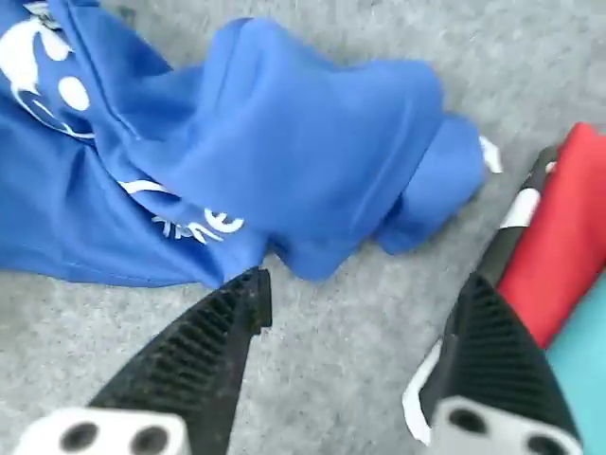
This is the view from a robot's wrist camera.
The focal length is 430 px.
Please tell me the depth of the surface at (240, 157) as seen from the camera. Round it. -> It's 14cm away.
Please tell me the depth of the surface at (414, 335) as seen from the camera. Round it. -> It's 24cm away.
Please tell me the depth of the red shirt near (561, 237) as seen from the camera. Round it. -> It's 18cm away.
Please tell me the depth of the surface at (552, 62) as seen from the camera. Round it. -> It's 21cm away.
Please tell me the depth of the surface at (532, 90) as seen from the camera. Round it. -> It's 21cm away.
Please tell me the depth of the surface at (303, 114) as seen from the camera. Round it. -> It's 14cm away.
